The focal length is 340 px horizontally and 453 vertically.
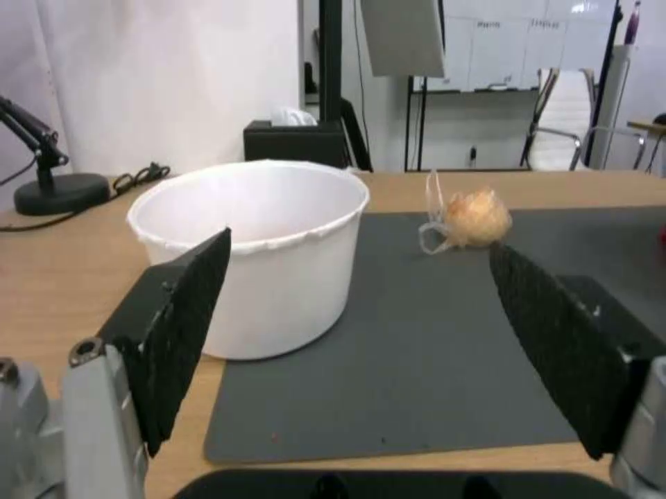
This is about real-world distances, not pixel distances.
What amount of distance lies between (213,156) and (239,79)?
15.0 centimetres

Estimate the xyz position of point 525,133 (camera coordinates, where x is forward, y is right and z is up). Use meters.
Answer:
(3.143, 1.799, 0.821)

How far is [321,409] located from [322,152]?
49.6cm

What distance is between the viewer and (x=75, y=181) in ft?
2.106

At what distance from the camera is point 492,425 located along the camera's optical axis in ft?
0.803

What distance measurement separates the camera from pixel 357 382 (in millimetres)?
276

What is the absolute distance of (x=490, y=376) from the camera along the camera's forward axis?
0.283 m

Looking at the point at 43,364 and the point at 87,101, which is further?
the point at 87,101

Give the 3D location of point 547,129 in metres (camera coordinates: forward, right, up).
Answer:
(2.201, 1.403, 0.596)

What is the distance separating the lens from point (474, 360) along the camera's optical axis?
0.976 ft

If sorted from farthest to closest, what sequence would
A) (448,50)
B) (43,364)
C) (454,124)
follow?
(454,124), (448,50), (43,364)

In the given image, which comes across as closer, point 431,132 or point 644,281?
point 644,281

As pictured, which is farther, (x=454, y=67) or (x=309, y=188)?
(x=454, y=67)

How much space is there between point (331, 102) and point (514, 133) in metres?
2.851

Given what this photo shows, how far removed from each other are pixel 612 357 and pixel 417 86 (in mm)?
2999

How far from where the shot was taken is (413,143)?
3.082m

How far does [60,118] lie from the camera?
730mm

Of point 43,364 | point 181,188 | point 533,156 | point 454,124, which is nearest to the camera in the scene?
point 43,364

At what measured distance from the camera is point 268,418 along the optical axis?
0.810ft

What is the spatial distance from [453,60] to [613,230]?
2.539 meters

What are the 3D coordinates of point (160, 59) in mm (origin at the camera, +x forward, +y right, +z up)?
(735, -381, 315)

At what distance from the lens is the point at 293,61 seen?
0.749 meters

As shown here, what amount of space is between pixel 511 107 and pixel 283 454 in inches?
136.42
